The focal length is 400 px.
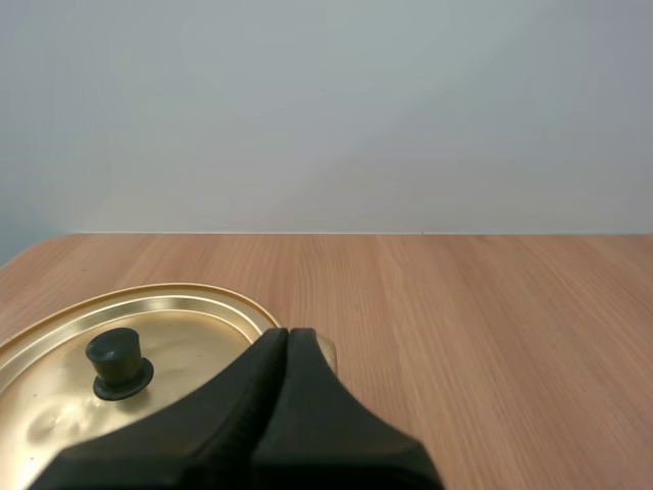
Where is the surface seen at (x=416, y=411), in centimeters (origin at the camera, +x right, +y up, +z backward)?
(5.8, -11.6, -27.4)

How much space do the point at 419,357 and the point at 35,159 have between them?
18.92 inches

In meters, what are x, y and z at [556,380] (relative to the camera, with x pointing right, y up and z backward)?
(0.169, -0.103, -0.299)

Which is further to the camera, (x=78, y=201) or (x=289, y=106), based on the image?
(x=78, y=201)

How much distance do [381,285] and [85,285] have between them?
304 mm

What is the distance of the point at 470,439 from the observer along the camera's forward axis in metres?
0.26

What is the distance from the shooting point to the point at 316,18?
1.267ft

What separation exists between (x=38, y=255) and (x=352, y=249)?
14.42 inches

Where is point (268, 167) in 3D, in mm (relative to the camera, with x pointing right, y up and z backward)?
(-76, 89, -465)

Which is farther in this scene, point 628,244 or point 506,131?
point 628,244

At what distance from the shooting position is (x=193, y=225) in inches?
19.84

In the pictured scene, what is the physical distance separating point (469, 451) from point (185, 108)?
16.32 inches

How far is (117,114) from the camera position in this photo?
0.43 meters

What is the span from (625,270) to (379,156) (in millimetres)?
302

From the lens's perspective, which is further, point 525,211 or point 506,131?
point 525,211

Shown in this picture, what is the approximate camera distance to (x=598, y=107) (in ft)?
1.42

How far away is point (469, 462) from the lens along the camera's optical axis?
0.24 metres

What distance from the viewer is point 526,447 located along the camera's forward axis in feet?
0.82

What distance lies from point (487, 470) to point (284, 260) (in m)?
0.29

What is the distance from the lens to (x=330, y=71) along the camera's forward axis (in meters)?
0.41

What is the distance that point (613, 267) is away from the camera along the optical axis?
1.435 feet
